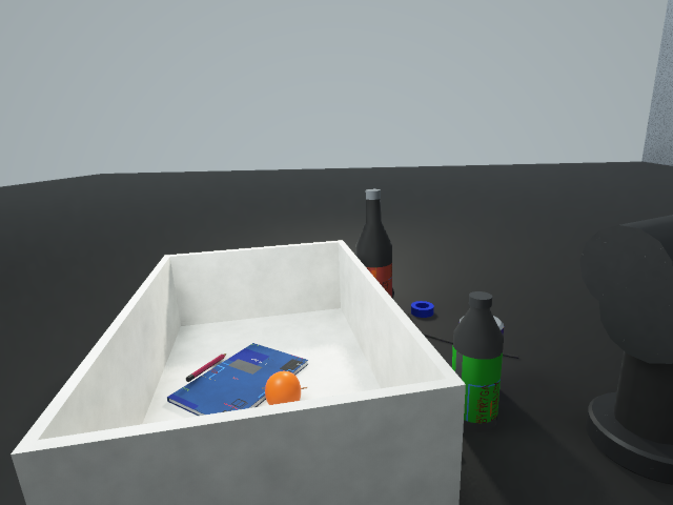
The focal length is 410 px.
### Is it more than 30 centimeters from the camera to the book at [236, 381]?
yes

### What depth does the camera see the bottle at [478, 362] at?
54.8 centimeters

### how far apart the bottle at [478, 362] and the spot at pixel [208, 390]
42.9 centimeters

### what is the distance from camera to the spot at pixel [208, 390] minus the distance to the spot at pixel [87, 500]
31.8 centimeters

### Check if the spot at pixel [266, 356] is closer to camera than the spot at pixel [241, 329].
yes

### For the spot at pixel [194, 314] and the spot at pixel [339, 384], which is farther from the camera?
the spot at pixel [194, 314]

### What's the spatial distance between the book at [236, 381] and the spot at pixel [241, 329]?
21.8 centimeters

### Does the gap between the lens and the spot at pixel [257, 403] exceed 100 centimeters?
no

